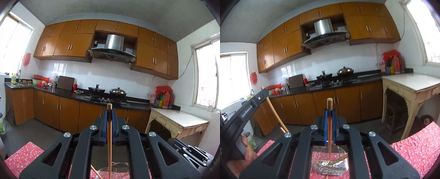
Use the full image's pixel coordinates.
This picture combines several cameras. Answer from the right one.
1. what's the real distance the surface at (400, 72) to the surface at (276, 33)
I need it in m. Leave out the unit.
2.77
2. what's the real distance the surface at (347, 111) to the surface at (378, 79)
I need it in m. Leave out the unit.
0.71
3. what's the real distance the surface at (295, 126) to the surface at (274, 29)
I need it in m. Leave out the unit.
2.34
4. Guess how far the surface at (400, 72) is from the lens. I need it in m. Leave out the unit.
1.15
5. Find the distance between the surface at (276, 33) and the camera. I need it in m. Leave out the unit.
1.35
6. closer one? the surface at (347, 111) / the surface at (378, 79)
surface at (378, 79)
